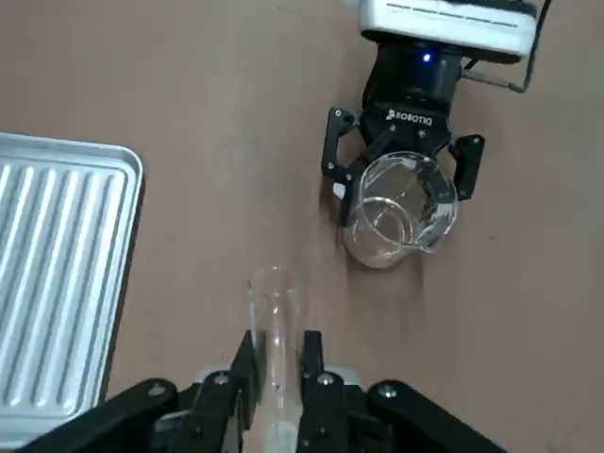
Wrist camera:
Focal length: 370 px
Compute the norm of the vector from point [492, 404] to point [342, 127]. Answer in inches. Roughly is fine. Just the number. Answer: 11
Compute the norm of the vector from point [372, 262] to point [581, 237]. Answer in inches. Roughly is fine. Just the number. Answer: 10
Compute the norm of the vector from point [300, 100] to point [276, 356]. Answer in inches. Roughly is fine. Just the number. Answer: 13
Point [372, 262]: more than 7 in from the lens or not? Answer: Yes
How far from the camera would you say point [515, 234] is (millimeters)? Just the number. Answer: 392
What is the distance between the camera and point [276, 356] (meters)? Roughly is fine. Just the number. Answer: 0.13
